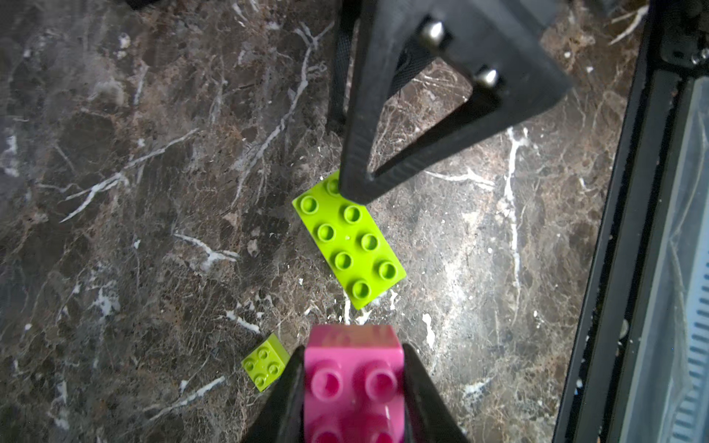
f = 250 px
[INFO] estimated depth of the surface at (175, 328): 252 mm
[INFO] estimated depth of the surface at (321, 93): 265 mm
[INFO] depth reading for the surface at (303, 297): 252 mm
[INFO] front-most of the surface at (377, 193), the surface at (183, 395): the surface at (377, 193)
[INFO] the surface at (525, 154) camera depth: 256 mm
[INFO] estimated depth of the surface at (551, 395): 241 mm
